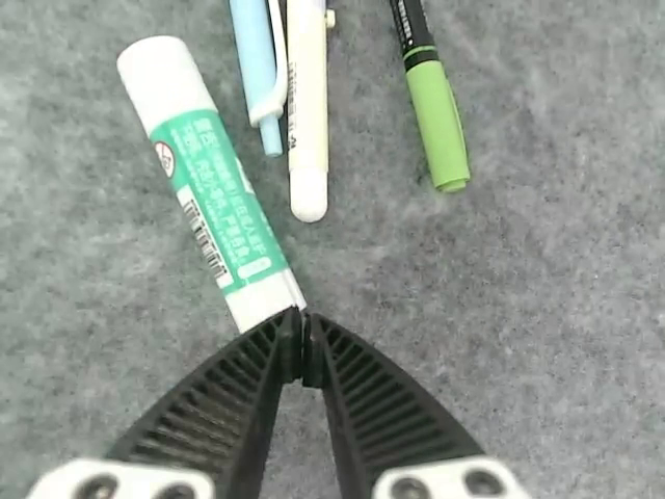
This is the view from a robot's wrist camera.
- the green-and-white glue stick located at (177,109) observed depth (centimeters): 12.7
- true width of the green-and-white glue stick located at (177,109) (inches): 0.8
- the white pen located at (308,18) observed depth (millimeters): 146
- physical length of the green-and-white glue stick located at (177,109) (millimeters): 81
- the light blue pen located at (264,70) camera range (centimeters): 14.1
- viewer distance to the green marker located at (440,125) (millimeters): 148
